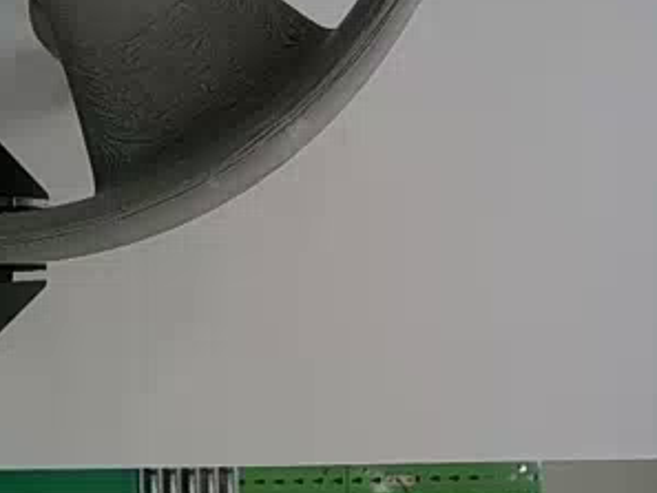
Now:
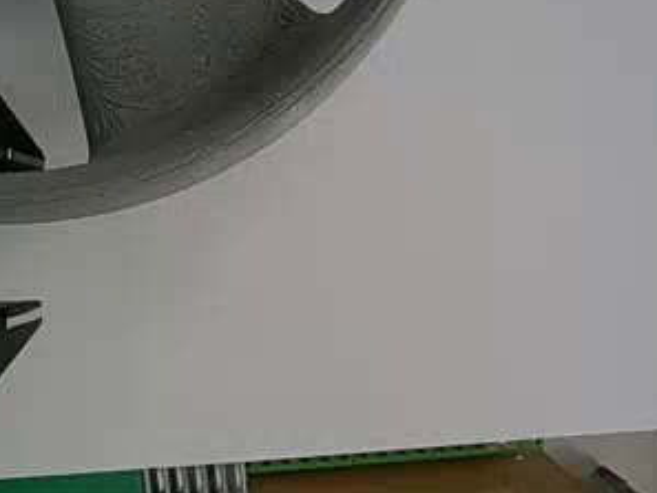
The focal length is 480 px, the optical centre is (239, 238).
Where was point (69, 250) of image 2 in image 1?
[95, 296]
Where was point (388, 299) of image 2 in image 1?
[326, 344]
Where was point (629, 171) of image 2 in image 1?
[506, 256]
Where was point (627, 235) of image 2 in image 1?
[507, 303]
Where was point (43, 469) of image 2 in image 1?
[61, 463]
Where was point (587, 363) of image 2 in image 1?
[482, 402]
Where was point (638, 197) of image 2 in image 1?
[514, 276]
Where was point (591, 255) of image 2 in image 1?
[481, 317]
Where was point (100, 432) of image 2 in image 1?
[106, 435]
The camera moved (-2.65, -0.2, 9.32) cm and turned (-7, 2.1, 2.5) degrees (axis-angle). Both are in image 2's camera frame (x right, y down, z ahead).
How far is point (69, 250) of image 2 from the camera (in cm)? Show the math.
Match in image 1: (95, 296)
Lens distortion: small
Corrected for the turn = (95, 296) rotated by (7, -2.1, -2.5) degrees = (78, 244)
Parallax in x = 78 - 69 = 9 px, too small to triangulate
Depth: about 24.0 cm
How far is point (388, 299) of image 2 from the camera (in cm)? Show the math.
Match in image 1: (326, 344)
Lens distortion: small
Corrected for the turn = (326, 344) rotated by (7, -2.1, -2.5) degrees = (310, 280)
Parallax in x = 310 - 388 = -78 px
Pixels from centre = 310 - 239 = 71 px
Depth = (focal length * move right - pixels from centre * move ahead) / parallax = (480 * (-2.65) - 71 * 9.32) / (-78) = (-1272 - 661.72) / (-78) = -1933.72 / (-78) = 24.8 cm
